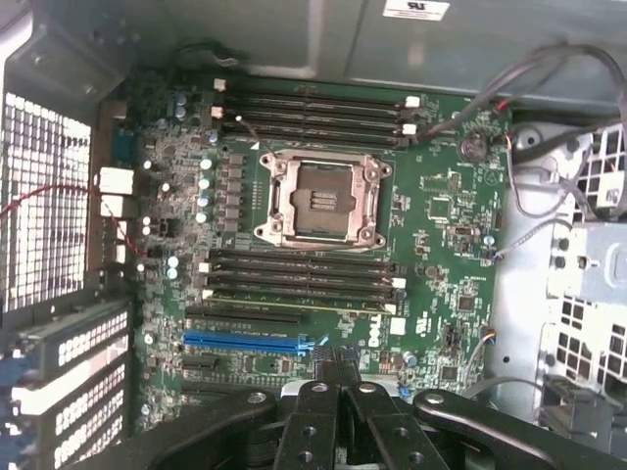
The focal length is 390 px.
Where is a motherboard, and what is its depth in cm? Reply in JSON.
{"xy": [304, 227], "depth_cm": 30.4}
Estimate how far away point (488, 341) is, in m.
0.31
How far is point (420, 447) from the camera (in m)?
0.08
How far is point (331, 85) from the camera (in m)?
0.30
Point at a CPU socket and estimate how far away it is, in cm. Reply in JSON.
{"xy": [323, 198], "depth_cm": 30.3}
